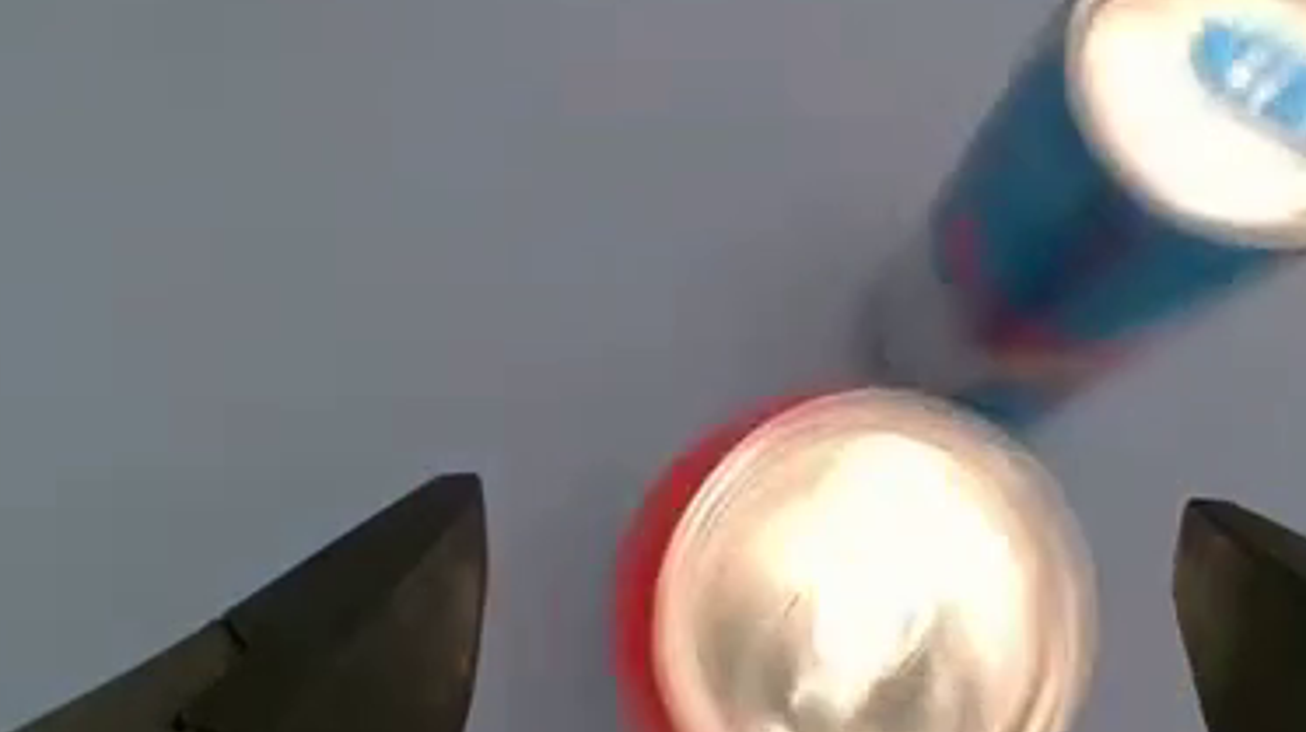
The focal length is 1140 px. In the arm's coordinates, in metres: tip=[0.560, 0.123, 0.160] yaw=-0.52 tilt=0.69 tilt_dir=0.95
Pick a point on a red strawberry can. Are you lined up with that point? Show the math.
Red strawberry can: at (842, 614)
Where the gripper would land if lowered vertically: (792, 601)
Offset right in the image ≈ 0.006 m
Offset up in the image ≈ -0.001 m
Image right, in the arm's axes = (cos(yaw), sin(yaw)) = (cos(-0.52), sin(-0.52)) = (0.868, -0.497)
Image up, in the arm's axes = (-sin(yaw), cos(yaw)) = (0.497, 0.868)
Move = offset right * image right + offset up * image up = 0.006 * (0.868, -0.497) + (-0.001) * (0.497, 0.868) = (0.005, -0.004) m
New position = tip + move = (0.560, 0.123) + (0.005, -0.004) = (0.565, 0.119) m
Length of the move = sqrt(0.005^2 + (-0.004)^2) = 0.006 m
Lined up (within 0.02 m)? 0.006 < 0.02, so yes
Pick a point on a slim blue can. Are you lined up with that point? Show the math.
Slim blue can: at (1202, 110)
Where the gripper would land if lowered vertically: (792, 601)
Offset right in the image ≈ 0.056 m
Offset up in the image ≈ 0.067 m
Image right, in the arm's axes = (cos(yaw), sin(yaw)) = (cos(-0.52), sin(-0.52)) = (0.868, -0.497)
Image up, in the arm's axes = (-sin(yaw), cos(yaw)) = (0.497, 0.868)
Move = offset right * image right + offset up * image up = 0.056 * (0.868, -0.497) + 0.067 * (0.497, 0.868) = (0.082, 0.030) m
New position = tip + move = (0.560, 0.123) + (0.082, 0.030) = (0.642, 0.153) m
Length of the move = sqrt(0.082^2 + 0.030^2) = 0.087 m
Lined up (within 0.02 m)? 0.087 >= 0.02, so no
